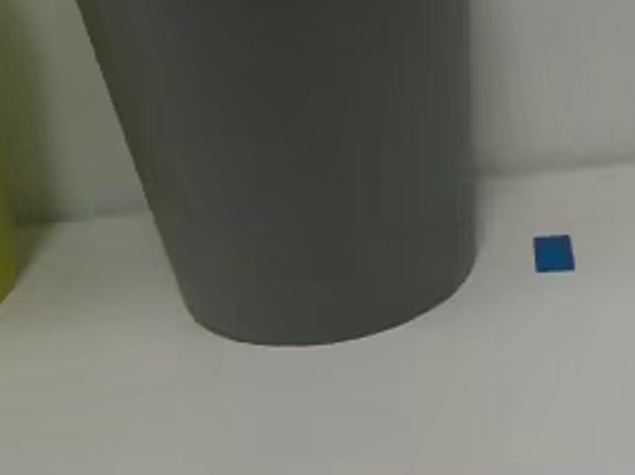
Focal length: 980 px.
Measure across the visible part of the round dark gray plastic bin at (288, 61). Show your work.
Physical size ≈ 16.0 cm
Edges: (121, 116), (469, 48)
Size in pixels = √((469 - 121)² + (116 - 48)²) = 355 px
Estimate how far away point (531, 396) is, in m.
0.387
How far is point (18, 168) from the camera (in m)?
0.639
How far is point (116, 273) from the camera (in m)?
0.555
